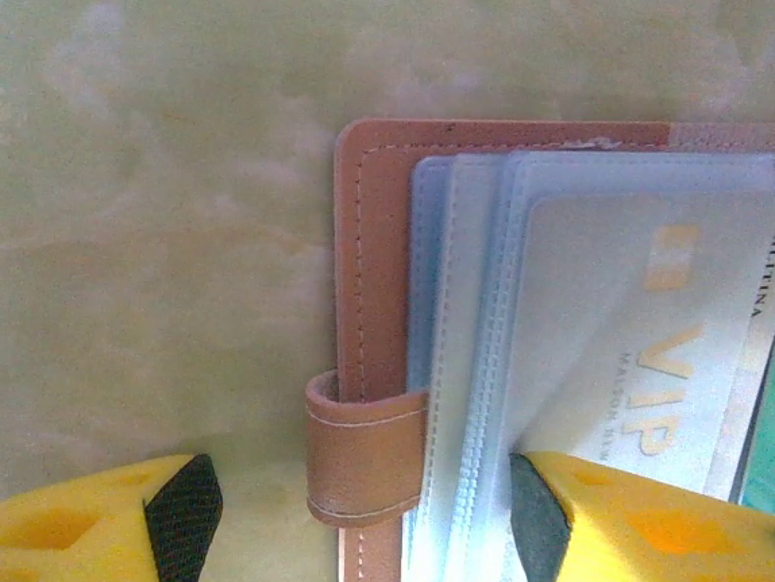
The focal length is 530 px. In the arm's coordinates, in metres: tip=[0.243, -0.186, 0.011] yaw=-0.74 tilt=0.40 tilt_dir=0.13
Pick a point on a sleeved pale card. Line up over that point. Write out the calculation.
Sleeved pale card: pixel (651, 346)
Going straight down, the gripper lands at: (359, 443)
Error right in the picture ≈ 0.048 m
Error up in the picture ≈ 0.019 m
Picture right, in the arm's axes = (cos(yaw), sin(yaw)) = (cos(-0.74), sin(-0.74)) = (0.738, -0.674)
Picture up, in the arm's axes = (-sin(yaw), cos(yaw)) = (0.674, 0.738)
Move = error right × picture right + error up × picture up = 0.048 × (0.738, -0.674) + 0.019 × (0.674, 0.738) = (0.048, -0.018) m
Target = tip + move = (0.243, -0.186) + (0.048, -0.018) = (0.291, -0.204) m
Length of the move = √(0.048² + (-0.018)²) = 0.051 m
Already lined up (within 0.02 m)? 0.051 ≥ 0.02, so no
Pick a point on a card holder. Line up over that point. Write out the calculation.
Card holder: pixel (367, 292)
Going straight down, the gripper lands at: (359, 443)
Error right in the picture ≈ 0.001 m
Error up in the picture ≈ 0.029 m
Picture right, in the arm's axes = (cos(yaw), sin(yaw)) = (cos(-0.74), sin(-0.74)) = (0.738, -0.674)
Picture up, in the arm's axes = (-sin(yaw), cos(yaw)) = (0.674, 0.738)
Move = error right × picture right + error up × picture up = 0.001 × (0.738, -0.674) + 0.029 × (0.674, 0.738) = (0.020, 0.021) m
Target = tip + move = (0.243, -0.186) + (0.020, 0.021) = (0.263, -0.165) m
Length of the move = √(0.020² + 0.021²) = 0.029 m
Already lined up (within 0.02 m)? 0.029 ≥ 0.02, so no
